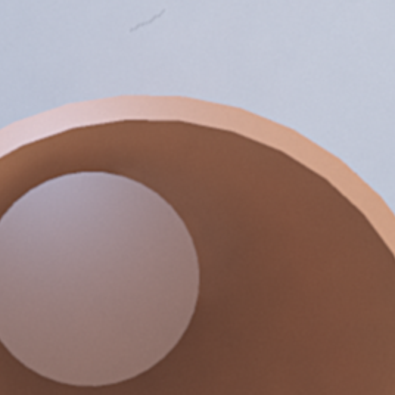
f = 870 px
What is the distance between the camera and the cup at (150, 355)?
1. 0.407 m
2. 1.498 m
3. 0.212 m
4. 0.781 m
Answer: 3
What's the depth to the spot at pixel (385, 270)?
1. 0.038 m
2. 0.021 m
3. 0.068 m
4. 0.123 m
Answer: 4
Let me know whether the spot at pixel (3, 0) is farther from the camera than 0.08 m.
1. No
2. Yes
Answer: 2
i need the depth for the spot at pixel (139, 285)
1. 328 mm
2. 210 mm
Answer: 2
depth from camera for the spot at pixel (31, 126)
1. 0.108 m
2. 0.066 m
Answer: 1
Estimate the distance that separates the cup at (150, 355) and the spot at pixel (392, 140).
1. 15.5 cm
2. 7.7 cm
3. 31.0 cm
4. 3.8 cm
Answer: 2
